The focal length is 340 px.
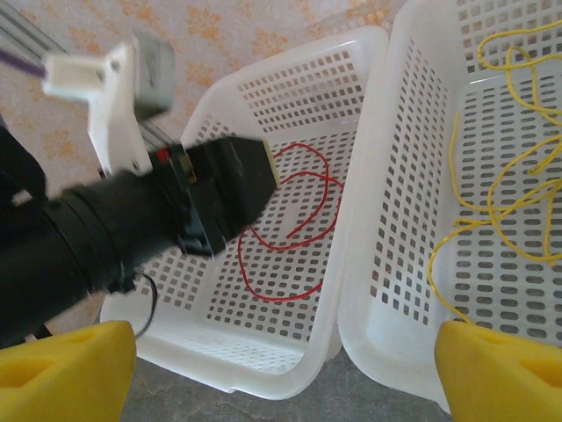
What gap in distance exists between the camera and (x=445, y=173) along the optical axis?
1.053 ft

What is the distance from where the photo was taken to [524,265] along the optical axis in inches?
10.11

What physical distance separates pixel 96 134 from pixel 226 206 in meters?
0.086

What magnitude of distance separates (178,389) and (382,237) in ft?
0.981

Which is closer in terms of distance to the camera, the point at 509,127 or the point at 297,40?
the point at 509,127

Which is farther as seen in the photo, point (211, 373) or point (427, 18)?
point (427, 18)

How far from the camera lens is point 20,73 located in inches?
21.37

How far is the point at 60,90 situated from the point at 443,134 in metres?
0.317

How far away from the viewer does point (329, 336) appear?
0.692ft

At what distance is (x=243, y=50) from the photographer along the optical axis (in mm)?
478

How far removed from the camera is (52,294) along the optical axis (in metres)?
0.154

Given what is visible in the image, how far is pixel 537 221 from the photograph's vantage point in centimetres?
26.8

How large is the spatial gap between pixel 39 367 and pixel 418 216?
0.263 metres

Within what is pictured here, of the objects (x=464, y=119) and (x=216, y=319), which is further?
(x=216, y=319)

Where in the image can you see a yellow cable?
[451, 168]

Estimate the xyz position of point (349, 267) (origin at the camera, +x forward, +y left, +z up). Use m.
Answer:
(0.224, -0.042, -0.039)

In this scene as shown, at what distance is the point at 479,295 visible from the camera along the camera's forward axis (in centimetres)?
26.3

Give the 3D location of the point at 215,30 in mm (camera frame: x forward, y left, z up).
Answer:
(461, 93, 240)
